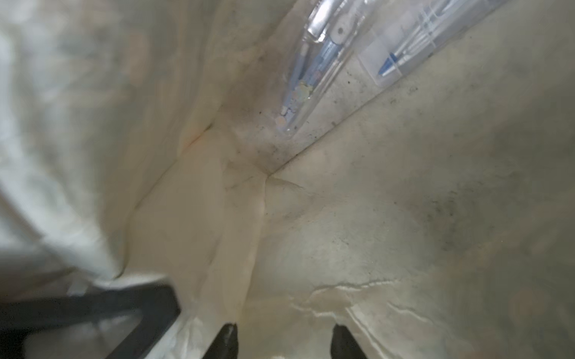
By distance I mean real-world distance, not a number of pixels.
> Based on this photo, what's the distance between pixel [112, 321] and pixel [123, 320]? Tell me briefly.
About 4 millimetres apart.
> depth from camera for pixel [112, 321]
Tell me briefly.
Roughly 113 millimetres from the viewpoint.
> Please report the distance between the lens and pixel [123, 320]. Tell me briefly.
That's 115 millimetres.
